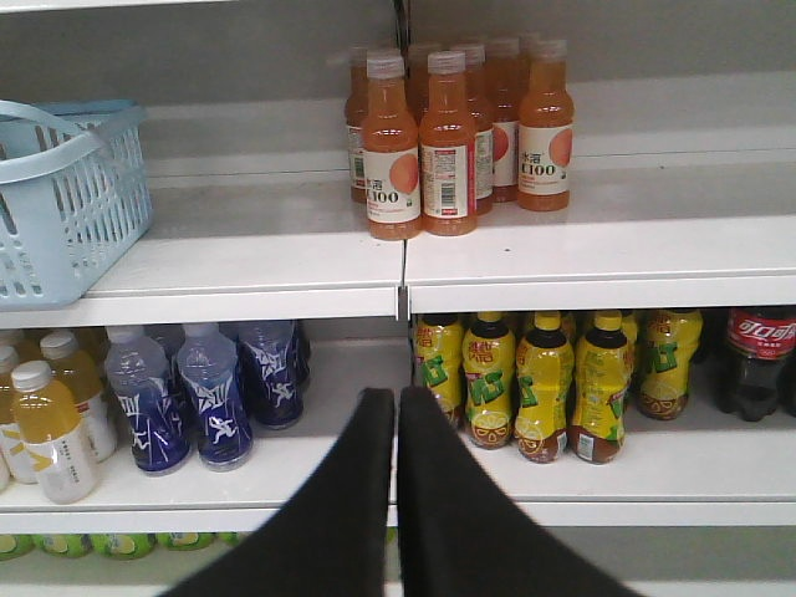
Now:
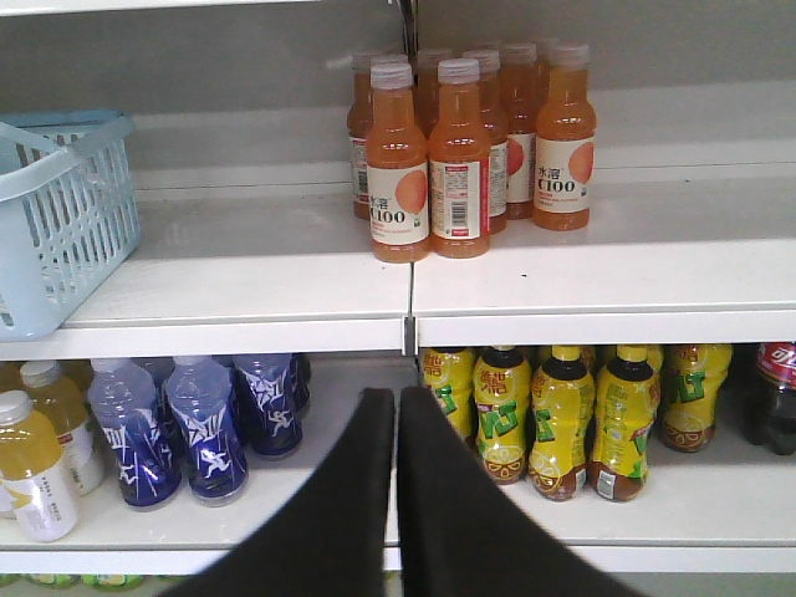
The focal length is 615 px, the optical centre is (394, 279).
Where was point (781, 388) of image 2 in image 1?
[749, 358]
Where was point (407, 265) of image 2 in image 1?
[400, 242]
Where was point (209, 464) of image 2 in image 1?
[217, 430]
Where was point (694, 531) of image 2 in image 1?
[666, 488]
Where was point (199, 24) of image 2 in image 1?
[205, 21]
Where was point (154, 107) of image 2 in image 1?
[163, 99]
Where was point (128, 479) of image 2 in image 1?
[141, 445]
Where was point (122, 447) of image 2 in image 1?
[136, 414]
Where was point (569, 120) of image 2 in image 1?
[548, 108]
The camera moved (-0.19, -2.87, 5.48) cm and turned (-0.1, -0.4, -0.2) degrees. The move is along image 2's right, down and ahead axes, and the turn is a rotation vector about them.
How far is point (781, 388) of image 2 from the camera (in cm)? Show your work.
In image 1: (749, 358)
Lens distortion: small
Corrected for the turn = (749, 358) rotated by (0.1, 0.4, 0.2) degrees = (754, 358)
Parallax in y = 358 - 388 = -30 px
Pixels from centre = 358 - 279 = 79 px
Depth = (focal length · move down - pixels from centre · move ahead) / parallax = (615 · (-2.87) - 79 · 5.48) / (-30) = (-1765.05 - 432.92) / (-30) = -2197.97 / (-30) = 73.3 cm
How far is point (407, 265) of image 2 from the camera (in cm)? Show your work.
In image 1: (400, 242)
Lens distortion: small
Corrected for the turn = (400, 242) rotated by (0.1, 0.4, 0.2) degrees = (404, 241)
Parallax in y = 241 - 265 = -24 px
Pixels from centre = 241 - 279 = -38 px
Depth = (focal length · move down - pixels from centre · move ahead) / parallax = (615 · (-2.87) - (-38) · 5.48) / (-24) = (-1765.05 - (-208.24)) / (-24) = -1556.81 / (-24) = 64.9 cm
